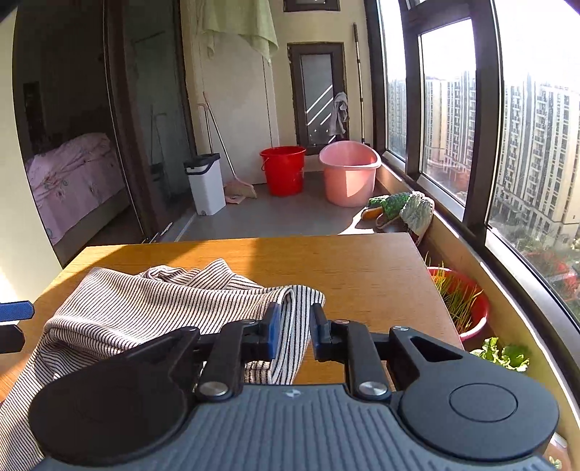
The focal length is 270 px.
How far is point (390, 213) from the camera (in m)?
1.377
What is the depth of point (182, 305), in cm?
23.5
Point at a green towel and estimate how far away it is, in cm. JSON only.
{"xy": [248, 18], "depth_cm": 130.3}
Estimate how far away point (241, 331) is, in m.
0.093
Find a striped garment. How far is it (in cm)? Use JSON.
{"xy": [115, 311], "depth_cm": 23.1}
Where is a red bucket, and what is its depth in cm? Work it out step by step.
Pixel: (282, 166)
Edges: (264, 171), (303, 170)
Apparent size = √((303 - 264)² + (171 - 170)²) = 39 px
Real size ≈ 28.1 cm
Depth = focal length · real size / apparent size = 270 · 28.1 / 39 = 194.5 cm
